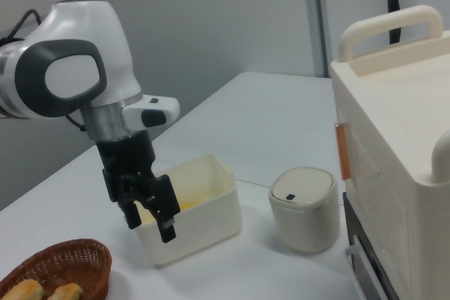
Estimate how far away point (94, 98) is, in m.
0.68
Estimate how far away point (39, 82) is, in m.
0.59
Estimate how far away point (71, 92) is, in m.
0.62
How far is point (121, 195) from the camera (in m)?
0.79
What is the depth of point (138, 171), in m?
0.73
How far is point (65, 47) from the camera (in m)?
0.61
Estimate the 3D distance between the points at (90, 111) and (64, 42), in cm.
10.2
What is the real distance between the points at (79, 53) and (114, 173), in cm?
18.0
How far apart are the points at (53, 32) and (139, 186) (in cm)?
23.7
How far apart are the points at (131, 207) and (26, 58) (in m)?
0.30
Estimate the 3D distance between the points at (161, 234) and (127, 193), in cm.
8.4
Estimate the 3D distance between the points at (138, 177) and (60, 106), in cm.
16.1
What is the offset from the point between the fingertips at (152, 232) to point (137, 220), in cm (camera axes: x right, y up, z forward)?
-2.8, 1.6, 3.2
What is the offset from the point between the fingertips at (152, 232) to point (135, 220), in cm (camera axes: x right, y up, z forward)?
-3.1, 1.7, 2.8
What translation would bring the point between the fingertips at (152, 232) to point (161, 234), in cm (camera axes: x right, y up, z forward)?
2.0, 0.3, -4.7
